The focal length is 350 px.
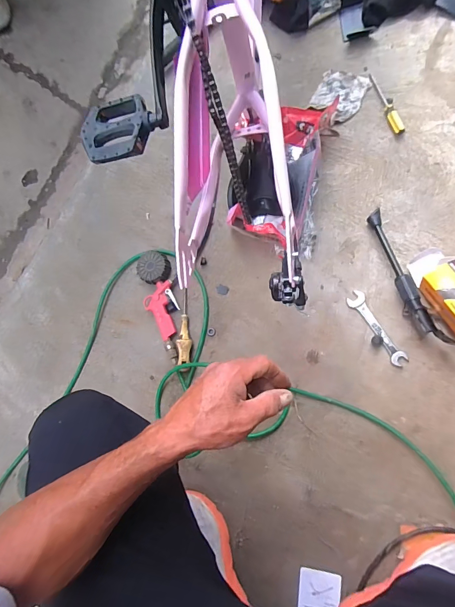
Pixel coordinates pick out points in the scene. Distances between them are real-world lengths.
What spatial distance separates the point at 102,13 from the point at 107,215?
702mm

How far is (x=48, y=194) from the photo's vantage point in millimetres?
1012

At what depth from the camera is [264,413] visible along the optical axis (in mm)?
340

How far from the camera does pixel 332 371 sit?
67.6 centimetres

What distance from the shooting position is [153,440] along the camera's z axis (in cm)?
31.5

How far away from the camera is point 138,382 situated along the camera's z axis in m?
0.742

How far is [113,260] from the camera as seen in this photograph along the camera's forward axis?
32.74 inches

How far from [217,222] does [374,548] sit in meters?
0.691

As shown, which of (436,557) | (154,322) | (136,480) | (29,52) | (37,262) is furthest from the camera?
(29,52)

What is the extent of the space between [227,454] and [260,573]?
21.8 centimetres

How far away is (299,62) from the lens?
2.761 ft

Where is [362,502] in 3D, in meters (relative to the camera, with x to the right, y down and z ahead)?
(0.240, 0.363, 0.631)

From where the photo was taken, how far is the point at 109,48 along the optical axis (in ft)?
3.564

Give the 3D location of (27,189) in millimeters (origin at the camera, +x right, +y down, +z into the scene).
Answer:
(-611, -340, 1024)

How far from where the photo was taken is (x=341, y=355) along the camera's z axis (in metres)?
0.677

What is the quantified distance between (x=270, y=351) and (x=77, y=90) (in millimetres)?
998

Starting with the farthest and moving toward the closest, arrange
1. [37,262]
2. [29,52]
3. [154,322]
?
[29,52] → [37,262] → [154,322]

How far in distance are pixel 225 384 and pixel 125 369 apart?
1.599 feet

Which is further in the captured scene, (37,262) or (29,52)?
(29,52)

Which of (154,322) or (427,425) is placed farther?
(154,322)

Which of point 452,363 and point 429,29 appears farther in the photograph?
point 429,29

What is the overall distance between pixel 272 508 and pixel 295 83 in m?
0.899

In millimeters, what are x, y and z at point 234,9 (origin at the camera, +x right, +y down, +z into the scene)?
(4, -317, 401)
